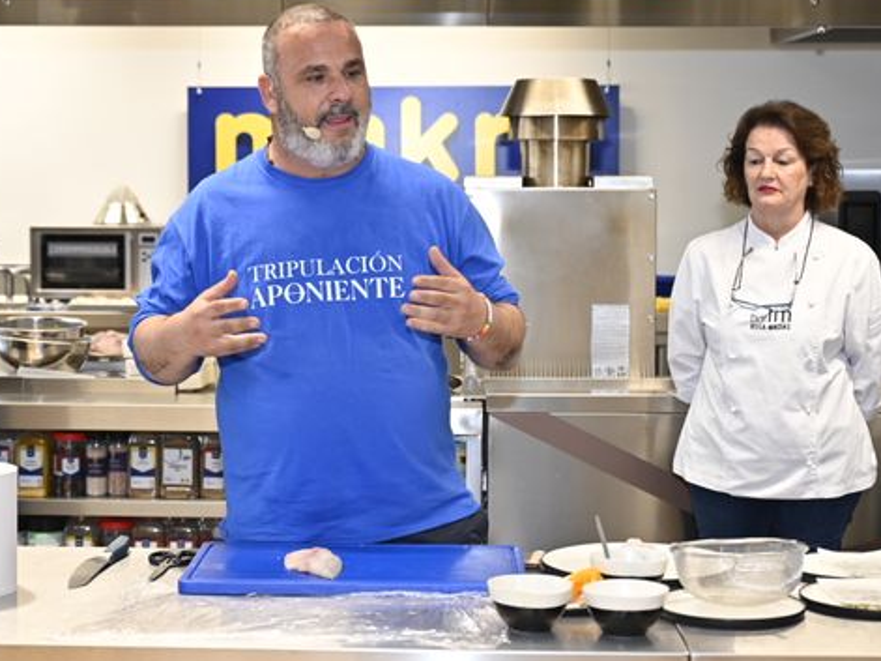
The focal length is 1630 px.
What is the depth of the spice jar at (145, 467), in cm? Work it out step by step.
Edge pixels: (143, 435), (143, 499)
Actual size ≈ 18.0 cm
Size in the image = 499 − 435 = 64 px
Distance = focal length × actual size / size in the image = 1630 × 18.0 / 64 = 458.4 cm
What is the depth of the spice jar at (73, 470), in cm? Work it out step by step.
Edge pixels: (71, 433), (69, 499)
Actual size ≈ 18.6 cm
Size in the image = √((71 − 69)² + (499 − 433)²) = 66 px
Distance = focal length × actual size / size in the image = 1630 × 18.6 / 66 = 459.4 cm
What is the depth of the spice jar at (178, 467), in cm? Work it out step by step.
Edge pixels: (178, 435), (178, 499)
Actual size ≈ 17.9 cm
Size in the image = 499 − 435 = 64 px
Distance = focal length × actual size / size in the image = 1630 × 17.9 / 64 = 455.9 cm
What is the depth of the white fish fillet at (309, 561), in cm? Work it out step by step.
Edge pixels: (285, 554), (343, 569)
Actual size ≈ 8.9 cm
Size in the image = √((343 − 285)² + (569 − 554)²) = 60 px
Distance = focal length × actual size / size in the image = 1630 × 8.9 / 60 = 241.8 cm
